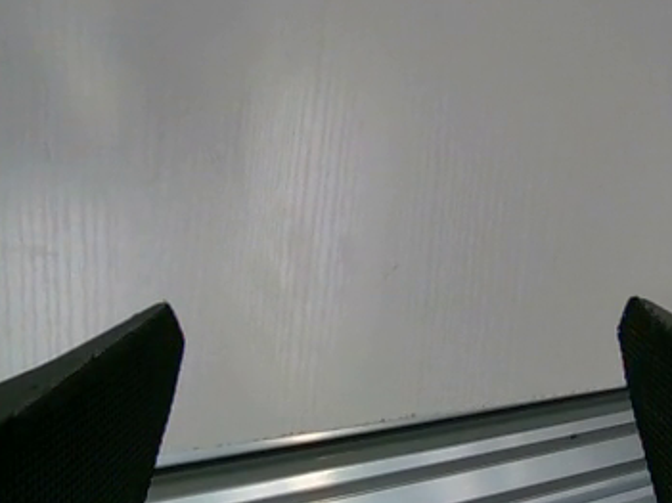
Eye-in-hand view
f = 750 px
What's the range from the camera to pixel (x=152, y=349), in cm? Roughly 13.7 centimetres
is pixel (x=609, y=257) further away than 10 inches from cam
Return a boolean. True
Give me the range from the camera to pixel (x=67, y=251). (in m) Roughly 0.319 metres
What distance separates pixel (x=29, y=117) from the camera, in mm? Roughly 300 millimetres
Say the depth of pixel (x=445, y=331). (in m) Roughly 0.408 metres
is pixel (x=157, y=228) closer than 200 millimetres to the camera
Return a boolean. False
